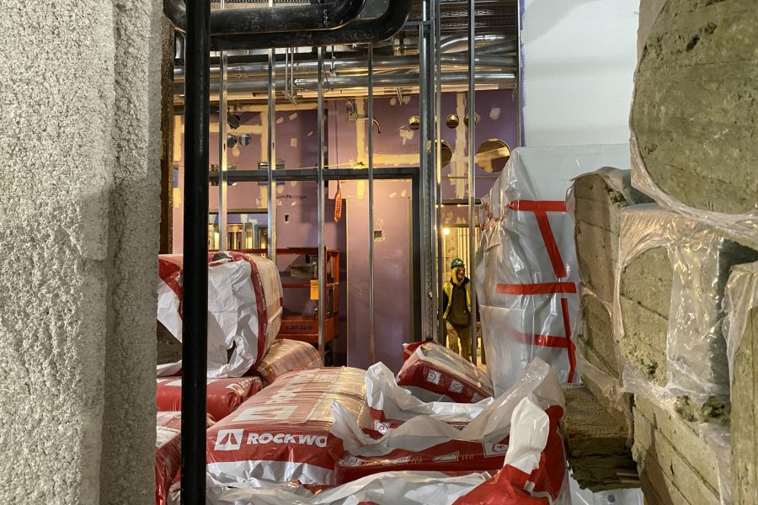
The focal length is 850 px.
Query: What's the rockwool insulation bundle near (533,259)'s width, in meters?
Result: It's about 0.499 meters across.
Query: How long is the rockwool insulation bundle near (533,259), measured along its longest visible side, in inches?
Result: 47.7 inches end to end.
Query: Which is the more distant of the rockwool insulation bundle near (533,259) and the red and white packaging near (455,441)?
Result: It's the rockwool insulation bundle.
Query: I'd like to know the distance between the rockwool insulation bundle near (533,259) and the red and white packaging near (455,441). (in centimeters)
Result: Straight line: 160.8 centimeters.
